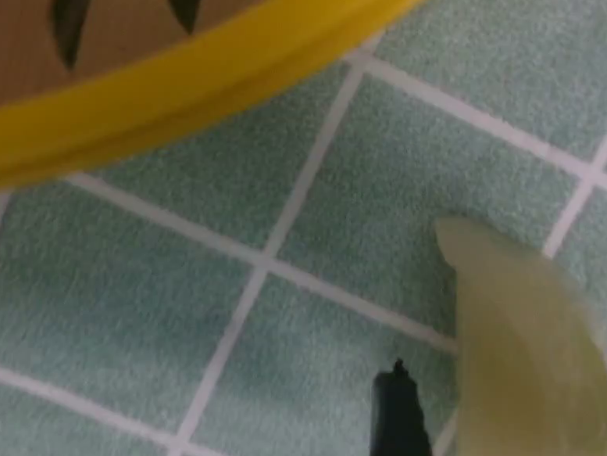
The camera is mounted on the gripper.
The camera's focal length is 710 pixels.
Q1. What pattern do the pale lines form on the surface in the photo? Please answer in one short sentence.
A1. The pale lines form a grid.

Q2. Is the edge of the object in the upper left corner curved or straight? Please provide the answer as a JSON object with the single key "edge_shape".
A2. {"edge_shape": "curved"}

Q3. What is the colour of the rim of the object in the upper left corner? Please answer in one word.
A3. Yellow

Q4. The spot at (x=198, y=349) is how far from the camera?
A4. 14.3 centimetres

